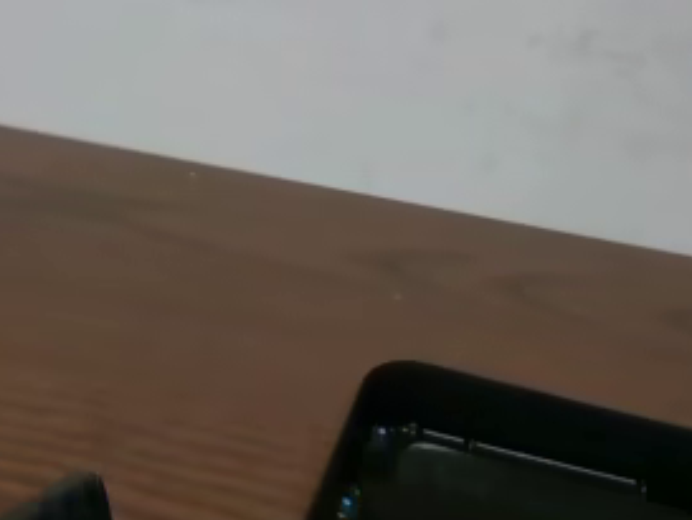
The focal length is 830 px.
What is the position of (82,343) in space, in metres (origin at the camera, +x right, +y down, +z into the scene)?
(-0.129, 0.041, 0.428)

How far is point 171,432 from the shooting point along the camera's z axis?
1.249 feet

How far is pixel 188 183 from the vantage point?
1.942 ft

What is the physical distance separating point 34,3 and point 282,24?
0.558 feet

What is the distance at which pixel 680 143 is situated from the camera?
536mm

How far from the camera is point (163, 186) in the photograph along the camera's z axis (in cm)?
58.8

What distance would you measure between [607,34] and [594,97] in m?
0.043

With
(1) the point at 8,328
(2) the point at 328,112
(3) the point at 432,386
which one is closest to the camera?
(3) the point at 432,386

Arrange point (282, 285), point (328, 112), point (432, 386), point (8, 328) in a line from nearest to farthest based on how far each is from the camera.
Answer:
point (432, 386) < point (8, 328) < point (282, 285) < point (328, 112)

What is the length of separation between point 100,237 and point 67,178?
0.082 m

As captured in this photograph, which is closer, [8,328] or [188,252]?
[8,328]

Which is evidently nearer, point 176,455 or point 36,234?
point 176,455

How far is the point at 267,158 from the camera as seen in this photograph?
1.950ft

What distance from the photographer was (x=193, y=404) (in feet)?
1.303

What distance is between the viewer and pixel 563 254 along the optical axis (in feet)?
1.857

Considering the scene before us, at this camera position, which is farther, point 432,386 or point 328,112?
point 328,112

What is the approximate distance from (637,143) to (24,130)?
1.439 ft

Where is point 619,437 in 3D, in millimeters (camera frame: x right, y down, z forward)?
(117, 76, 342)

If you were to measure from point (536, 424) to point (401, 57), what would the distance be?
0.283 m

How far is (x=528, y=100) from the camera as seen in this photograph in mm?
539

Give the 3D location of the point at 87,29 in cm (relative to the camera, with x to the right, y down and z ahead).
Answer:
(-17.2, -15.7, 57.4)

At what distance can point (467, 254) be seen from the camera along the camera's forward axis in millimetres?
555

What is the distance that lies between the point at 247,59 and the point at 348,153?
9.3cm
